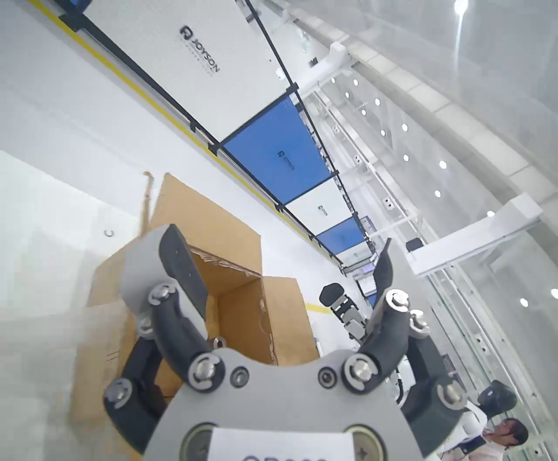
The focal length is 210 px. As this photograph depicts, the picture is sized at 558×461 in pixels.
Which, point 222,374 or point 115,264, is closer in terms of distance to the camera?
point 222,374

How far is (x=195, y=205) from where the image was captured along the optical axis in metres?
0.42

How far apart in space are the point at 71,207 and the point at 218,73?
84.20 inches

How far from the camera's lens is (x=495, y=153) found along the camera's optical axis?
160.63 inches

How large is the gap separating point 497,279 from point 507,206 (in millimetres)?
2616

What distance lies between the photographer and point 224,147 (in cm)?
254.7

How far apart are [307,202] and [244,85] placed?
6.991ft

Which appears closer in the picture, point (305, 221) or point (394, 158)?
point (305, 221)

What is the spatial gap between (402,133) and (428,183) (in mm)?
1719

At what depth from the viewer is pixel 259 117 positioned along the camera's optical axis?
93.33 inches

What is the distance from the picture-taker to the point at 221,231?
0.46 m

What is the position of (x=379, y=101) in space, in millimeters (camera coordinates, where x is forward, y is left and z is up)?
(6371, -3003, 4085)

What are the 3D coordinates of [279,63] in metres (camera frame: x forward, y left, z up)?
(2.010, 0.039, 1.668)

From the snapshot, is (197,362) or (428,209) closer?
(197,362)

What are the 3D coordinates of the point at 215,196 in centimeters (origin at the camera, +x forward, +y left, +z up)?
(212.9, 69.3, 35.9)

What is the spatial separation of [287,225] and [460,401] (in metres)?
3.72

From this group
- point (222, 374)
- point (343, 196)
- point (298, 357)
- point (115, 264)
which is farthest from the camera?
point (343, 196)

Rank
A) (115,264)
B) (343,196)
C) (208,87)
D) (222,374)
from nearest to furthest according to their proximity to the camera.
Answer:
(222,374) < (115,264) < (208,87) < (343,196)

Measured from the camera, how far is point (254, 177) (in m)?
3.04

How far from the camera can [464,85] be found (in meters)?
4.23

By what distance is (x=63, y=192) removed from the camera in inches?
14.65

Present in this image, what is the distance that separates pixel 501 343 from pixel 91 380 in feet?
27.27

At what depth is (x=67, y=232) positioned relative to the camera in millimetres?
351
